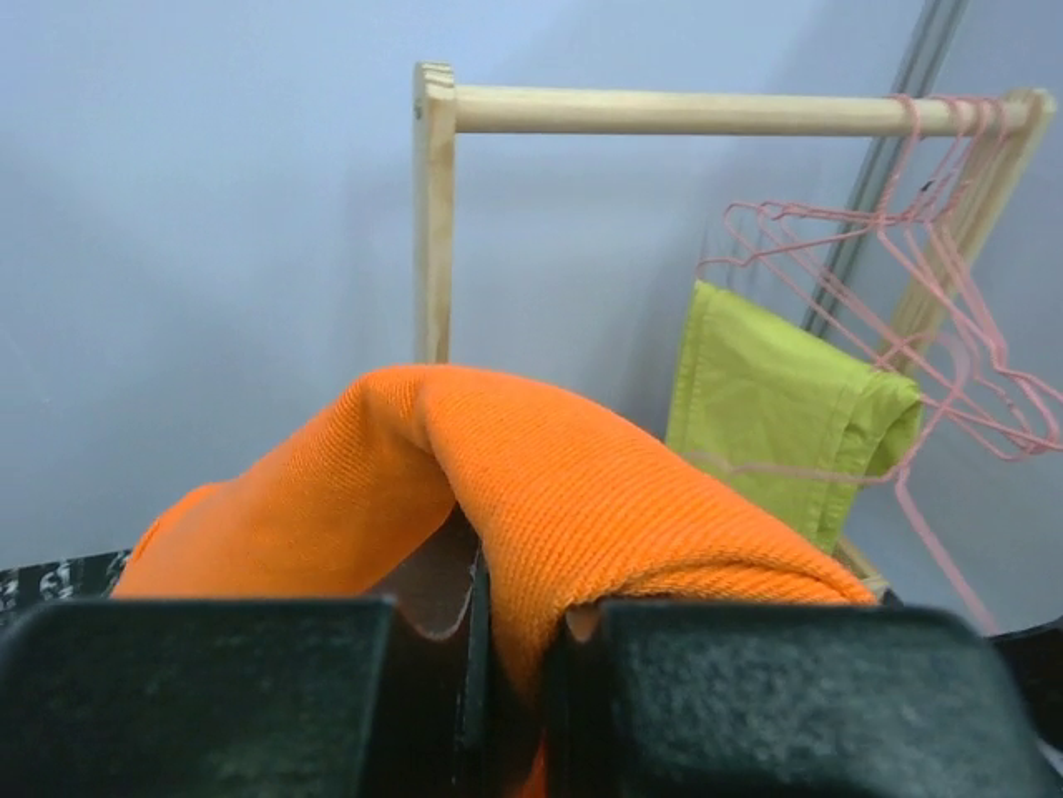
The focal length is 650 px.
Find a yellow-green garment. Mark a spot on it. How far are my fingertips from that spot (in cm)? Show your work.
Where the fingertips would meet: pixel (525, 489), depth ≈ 14.9 cm
Yellow-green garment: pixel (766, 391), depth ≈ 65.5 cm
Forward = object depth - fingertip depth = 65.5 - 14.9 = 50.6 cm
Right of the fingertips ≈ 23.7 cm
Down from the fingertips ≈ -3.3 cm
Total distance = sqrt(forward^2 + right^2 + down^2) = sqrt(50.6^2 + 23.7^2 + (-3.3)^2) = 56.0 cm
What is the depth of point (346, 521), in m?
0.143
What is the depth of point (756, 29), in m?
0.661
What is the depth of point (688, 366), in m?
0.746
